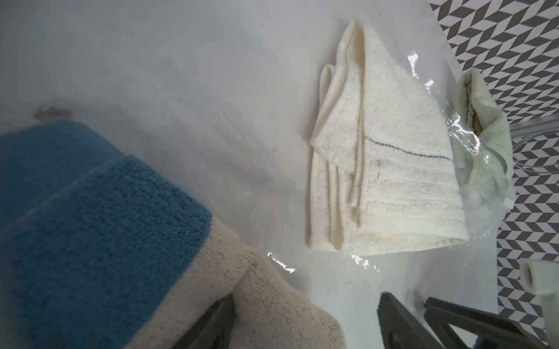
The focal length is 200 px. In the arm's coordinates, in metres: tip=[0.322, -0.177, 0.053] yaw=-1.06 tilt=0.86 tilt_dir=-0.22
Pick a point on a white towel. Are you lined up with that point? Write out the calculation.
White towel: at (393, 151)
Where the gripper would land if lowered straight down: (287, 290)
Offset right in the picture: about 0.120 m
Offset up in the picture: about 0.083 m
Picture right, in the arm's axes = (cos(yaw), sin(yaw)) = (cos(-1.06), sin(-1.06)) = (0.489, -0.872)
Picture up, in the arm's axes = (-sin(yaw), cos(yaw)) = (0.872, 0.489)
Move = offset right * picture right + offset up * picture up = 0.120 * (0.489, -0.872) + 0.083 * (0.872, 0.489) = (0.131, -0.064) m
Goal = tip + move = (0.322, -0.177) + (0.131, -0.064) = (0.453, -0.241) m
Length of the move = sqrt(0.131^2 + (-0.064)^2) = 0.146 m
Lined up (within 0.02 m)? 0.146 >= 0.02, so no
